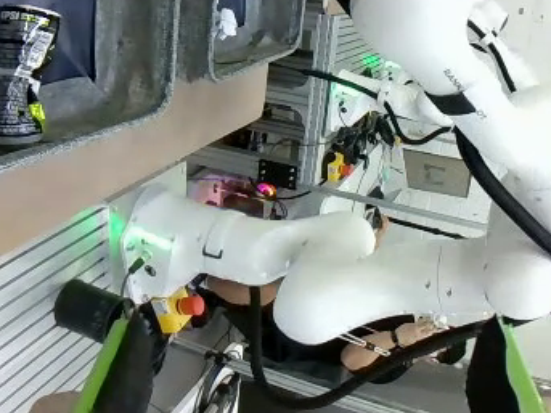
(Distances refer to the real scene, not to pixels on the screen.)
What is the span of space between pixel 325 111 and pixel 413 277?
122.7 cm

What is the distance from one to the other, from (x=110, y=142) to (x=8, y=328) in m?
0.325

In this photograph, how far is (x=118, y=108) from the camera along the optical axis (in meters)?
0.573

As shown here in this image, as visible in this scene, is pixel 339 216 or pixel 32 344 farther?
pixel 339 216

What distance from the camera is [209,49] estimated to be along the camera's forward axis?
62.2cm

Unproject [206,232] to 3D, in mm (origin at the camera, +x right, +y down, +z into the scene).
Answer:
(-111, 41, 930)

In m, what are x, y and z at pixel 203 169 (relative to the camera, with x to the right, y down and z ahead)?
(-0.292, -0.149, 2.339)

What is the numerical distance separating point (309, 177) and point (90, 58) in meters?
1.526

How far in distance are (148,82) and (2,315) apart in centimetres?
40.1

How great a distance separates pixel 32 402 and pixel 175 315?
332 mm

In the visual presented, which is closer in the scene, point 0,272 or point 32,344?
point 0,272

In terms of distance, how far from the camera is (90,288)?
0.868 metres

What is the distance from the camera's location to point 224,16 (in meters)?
0.708

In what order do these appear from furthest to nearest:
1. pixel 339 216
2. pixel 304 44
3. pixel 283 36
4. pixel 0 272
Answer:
pixel 304 44 > pixel 339 216 > pixel 283 36 > pixel 0 272

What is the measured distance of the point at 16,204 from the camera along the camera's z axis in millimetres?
522

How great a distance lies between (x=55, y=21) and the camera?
437 mm

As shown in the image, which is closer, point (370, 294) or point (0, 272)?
point (0, 272)

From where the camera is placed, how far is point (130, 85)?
1.914 feet

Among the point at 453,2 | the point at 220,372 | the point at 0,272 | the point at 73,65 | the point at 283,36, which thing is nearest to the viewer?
the point at 453,2

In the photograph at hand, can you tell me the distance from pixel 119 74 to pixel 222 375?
85.1 cm

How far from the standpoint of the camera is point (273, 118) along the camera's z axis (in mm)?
2060

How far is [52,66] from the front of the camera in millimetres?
511

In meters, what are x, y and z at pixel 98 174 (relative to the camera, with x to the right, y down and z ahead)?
(-0.200, -0.036, 0.637)
